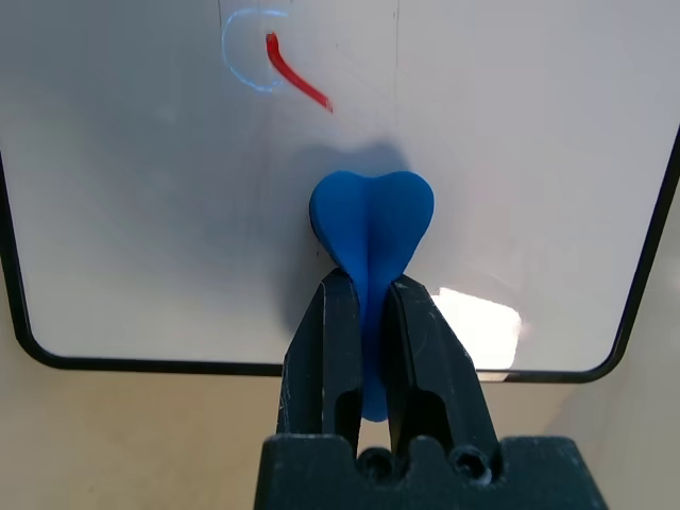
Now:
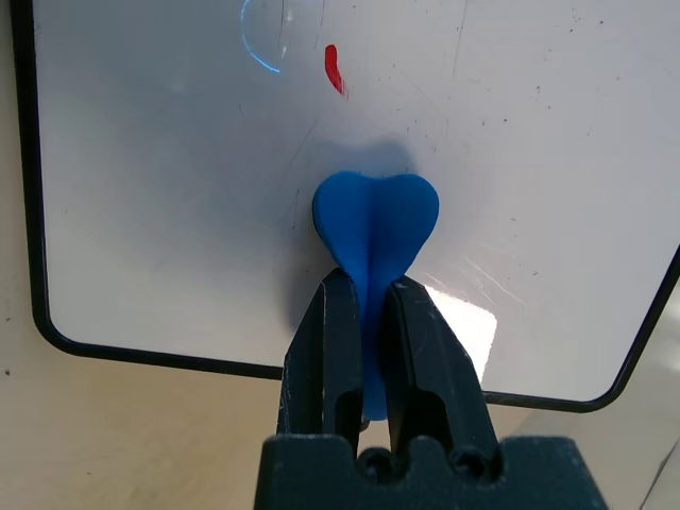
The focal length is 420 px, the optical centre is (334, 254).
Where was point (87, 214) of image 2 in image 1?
[58, 226]
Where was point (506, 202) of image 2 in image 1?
[473, 173]
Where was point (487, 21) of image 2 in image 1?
out of view
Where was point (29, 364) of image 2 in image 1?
[17, 383]
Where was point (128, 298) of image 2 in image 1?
[107, 307]
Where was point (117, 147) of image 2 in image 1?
[79, 157]
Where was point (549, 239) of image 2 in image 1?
[523, 207]
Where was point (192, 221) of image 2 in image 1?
[161, 223]
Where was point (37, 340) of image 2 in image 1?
[23, 357]
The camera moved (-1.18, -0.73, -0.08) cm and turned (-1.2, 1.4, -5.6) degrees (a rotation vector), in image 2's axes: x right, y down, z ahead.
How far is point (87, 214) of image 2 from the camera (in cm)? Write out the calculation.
In image 1: (58, 226)
Lens distortion: small
With the camera's turn undone = (58, 226) rotated by (1.2, -1.4, 5.6) degrees = (47, 189)
Disparity in x = 47 - 87 = -40 px
Pixels from centre = 47 - 334 = -287 px
Depth = (focal length · move right - pixels from centre · move ahead) / disparity = (420 · (-1.18) - (-287) · (-0.08)) / (-40) = (-495.6 - 22.96) / (-40) = -518.56 / (-40) = 13.0 cm
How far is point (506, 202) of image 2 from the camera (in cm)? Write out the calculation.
In image 1: (473, 173)
Lens distortion: small
With the camera's turn undone = (473, 173) rotated by (1.2, -1.4, 5.6) degrees = (470, 178)
Disparity in x = 470 - 506 = -36 px
Pixels from centre = 470 - 334 = 136 px
Depth = (focal length · move right - pixels from centre · move ahead) / disparity = (420 · (-1.18) - 136 · (-0.08)) / (-36) = (-495.6 - (-10.88)) / (-36) = -484.72 / (-36) = 13.5 cm
